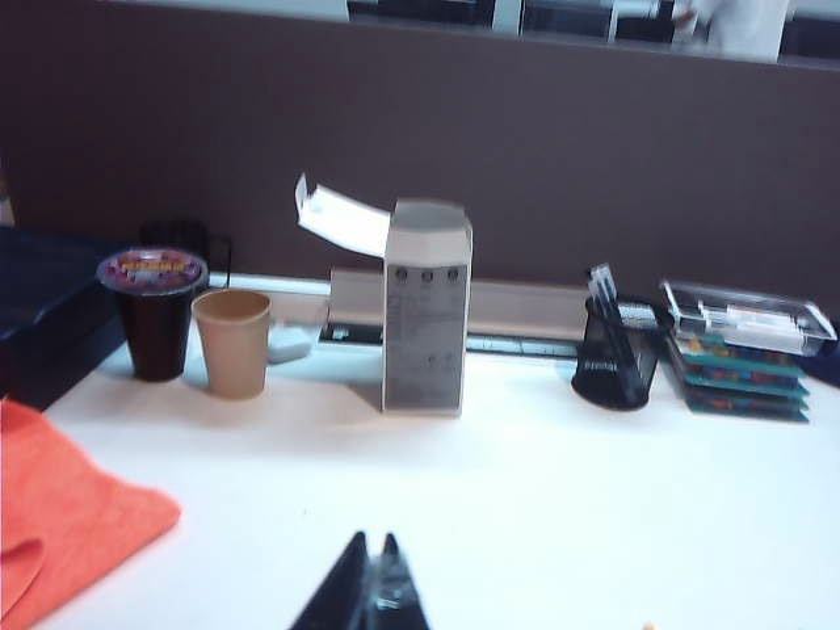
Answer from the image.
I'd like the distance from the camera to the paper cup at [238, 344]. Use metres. 0.563 m
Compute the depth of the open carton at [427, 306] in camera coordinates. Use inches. 21.2 in
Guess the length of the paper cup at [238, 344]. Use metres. 0.110 m
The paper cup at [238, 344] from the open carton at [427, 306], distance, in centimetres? 18.4 cm
